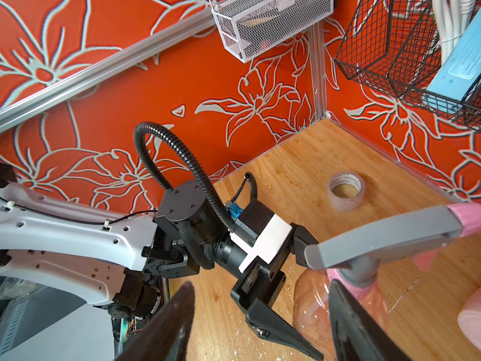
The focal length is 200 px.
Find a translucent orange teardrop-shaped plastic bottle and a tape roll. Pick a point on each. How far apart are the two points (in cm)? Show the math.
Translucent orange teardrop-shaped plastic bottle: pixel (311, 322), depth ≈ 17.3 cm
Tape roll: pixel (343, 205), depth ≈ 52.2 cm
Offset across the image ≈ 17.5 cm
Depth offset = 52.2 - 17.3 = 34.9 cm
Straight-line distance = √(offset across the image² + depth offset²) = √(17.5² + 34.9²) = 39.0 cm
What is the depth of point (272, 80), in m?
0.687
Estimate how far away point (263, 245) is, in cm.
18.4
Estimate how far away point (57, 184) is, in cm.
57.8
